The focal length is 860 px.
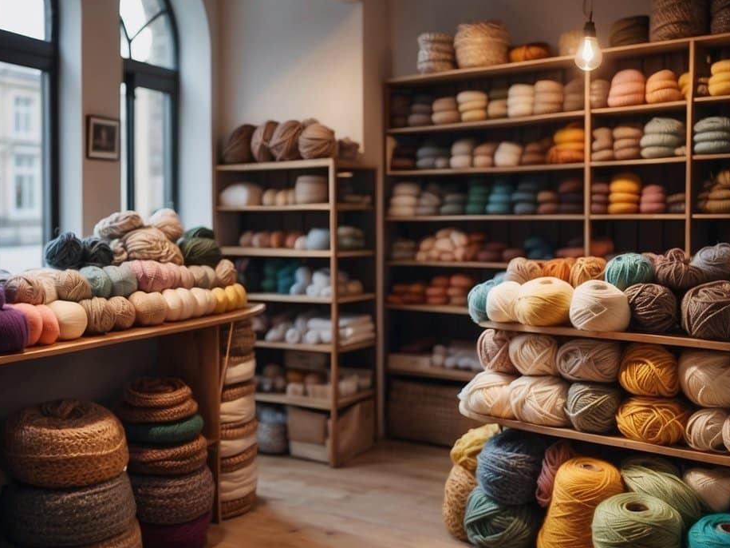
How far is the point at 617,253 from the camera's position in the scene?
4.54m

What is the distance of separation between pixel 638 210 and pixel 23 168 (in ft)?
9.73

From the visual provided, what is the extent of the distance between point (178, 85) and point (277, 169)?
771 millimetres

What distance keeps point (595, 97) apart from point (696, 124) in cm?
51

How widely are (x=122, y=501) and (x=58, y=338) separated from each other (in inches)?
23.5

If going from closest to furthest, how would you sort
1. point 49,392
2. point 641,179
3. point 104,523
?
point 104,523, point 49,392, point 641,179

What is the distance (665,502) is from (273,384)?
2395 mm

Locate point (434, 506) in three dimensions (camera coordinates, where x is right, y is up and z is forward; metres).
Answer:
(0.31, -1.04, 3.87)

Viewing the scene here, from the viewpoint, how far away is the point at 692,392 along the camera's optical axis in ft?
9.79

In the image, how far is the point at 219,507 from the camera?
11.8 ft

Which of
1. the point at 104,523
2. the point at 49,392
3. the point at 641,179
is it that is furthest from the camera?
the point at 641,179

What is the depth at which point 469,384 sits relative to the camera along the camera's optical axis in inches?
135

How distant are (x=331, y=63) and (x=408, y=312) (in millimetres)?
1534

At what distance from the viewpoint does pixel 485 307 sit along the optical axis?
3420 mm

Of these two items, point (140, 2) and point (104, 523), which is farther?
point (140, 2)

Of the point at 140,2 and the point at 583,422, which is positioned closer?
the point at 583,422

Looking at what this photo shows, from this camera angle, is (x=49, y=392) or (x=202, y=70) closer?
(x=49, y=392)

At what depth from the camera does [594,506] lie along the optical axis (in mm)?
3013

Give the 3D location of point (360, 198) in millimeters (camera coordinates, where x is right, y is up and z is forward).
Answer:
(-28, 420, 4815)

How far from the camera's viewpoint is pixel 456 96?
482cm

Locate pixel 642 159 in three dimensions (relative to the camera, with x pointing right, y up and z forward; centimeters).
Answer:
(133, 55, 422)

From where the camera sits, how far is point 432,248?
486cm

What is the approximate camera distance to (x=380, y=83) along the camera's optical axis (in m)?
4.95
